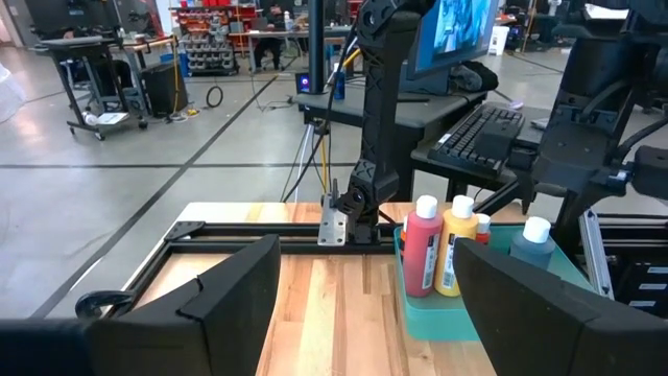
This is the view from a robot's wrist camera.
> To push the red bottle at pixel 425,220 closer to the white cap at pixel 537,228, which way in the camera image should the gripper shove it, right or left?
Right.
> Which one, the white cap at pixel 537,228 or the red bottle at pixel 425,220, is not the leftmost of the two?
The white cap.
